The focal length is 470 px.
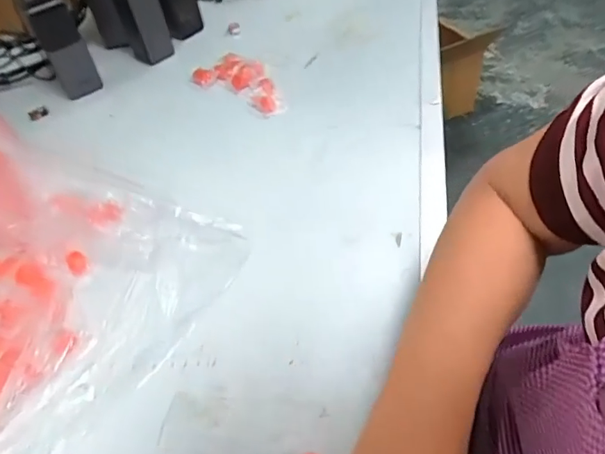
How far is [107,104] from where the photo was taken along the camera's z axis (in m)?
0.73

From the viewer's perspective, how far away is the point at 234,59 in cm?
71.5

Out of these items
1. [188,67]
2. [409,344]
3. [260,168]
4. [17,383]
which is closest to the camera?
[409,344]

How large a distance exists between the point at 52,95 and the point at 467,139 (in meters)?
1.46

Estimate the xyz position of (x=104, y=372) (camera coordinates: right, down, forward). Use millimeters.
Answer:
(-161, 118, 381)

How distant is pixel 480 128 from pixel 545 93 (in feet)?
1.00

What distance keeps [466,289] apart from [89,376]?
29.9 cm

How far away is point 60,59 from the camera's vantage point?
662 mm

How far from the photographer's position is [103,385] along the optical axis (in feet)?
1.23

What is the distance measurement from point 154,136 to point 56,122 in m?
0.14

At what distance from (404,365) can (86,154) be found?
2.026 ft

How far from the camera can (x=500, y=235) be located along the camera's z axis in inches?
12.15

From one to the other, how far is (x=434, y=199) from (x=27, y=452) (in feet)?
1.62

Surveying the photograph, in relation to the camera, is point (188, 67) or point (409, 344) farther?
point (188, 67)

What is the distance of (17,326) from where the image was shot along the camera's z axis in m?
0.40

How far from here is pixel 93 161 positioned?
73.0 centimetres

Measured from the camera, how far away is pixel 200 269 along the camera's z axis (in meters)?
0.44

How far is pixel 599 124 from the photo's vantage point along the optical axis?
25.5 cm

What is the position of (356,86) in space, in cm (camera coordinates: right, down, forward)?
(9.7, -25.1, 84.0)

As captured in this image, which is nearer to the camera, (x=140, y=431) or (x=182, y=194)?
(x=140, y=431)

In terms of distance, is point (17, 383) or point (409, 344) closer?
point (409, 344)

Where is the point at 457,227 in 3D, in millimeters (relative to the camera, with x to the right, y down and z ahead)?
(111, 1, 333)

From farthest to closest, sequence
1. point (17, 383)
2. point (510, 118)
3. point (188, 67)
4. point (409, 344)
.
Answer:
1. point (510, 118)
2. point (188, 67)
3. point (17, 383)
4. point (409, 344)
